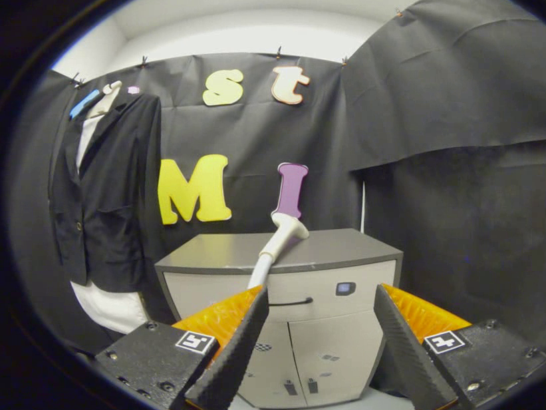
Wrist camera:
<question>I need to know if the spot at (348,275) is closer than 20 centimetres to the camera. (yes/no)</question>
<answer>no</answer>
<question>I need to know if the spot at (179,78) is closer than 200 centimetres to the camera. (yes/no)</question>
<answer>yes</answer>
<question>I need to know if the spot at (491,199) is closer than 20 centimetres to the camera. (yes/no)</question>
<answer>no</answer>
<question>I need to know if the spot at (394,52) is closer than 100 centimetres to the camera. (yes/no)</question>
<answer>yes</answer>
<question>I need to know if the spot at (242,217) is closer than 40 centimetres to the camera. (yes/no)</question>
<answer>no</answer>
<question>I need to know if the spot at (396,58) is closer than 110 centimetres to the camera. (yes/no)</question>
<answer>yes</answer>
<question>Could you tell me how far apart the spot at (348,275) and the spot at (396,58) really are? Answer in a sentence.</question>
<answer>I'd say 78 centimetres.</answer>
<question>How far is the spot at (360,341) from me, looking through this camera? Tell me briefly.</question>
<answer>Close to 41 centimetres.</answer>
